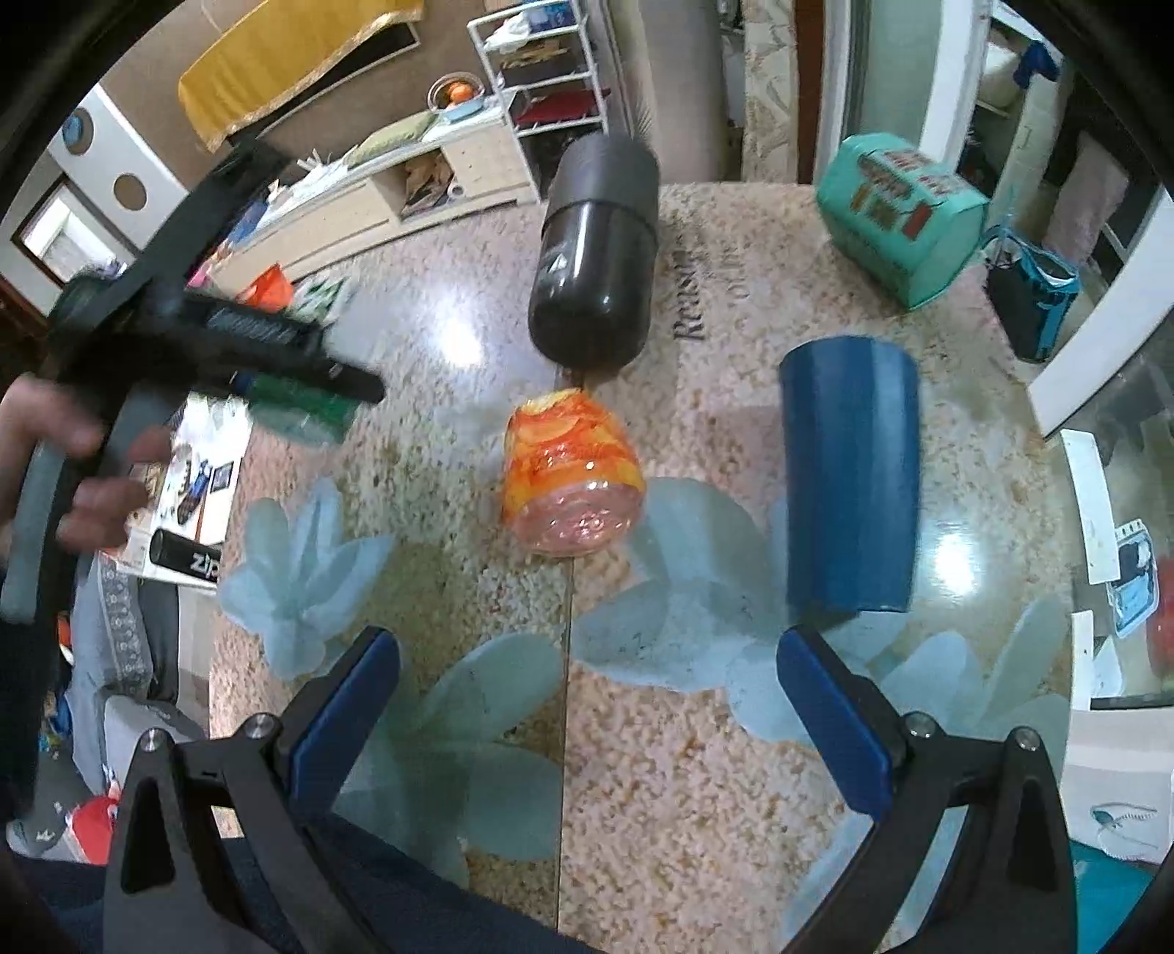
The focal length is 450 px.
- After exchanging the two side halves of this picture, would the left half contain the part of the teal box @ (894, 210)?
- Yes
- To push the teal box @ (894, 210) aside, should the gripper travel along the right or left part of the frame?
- Right
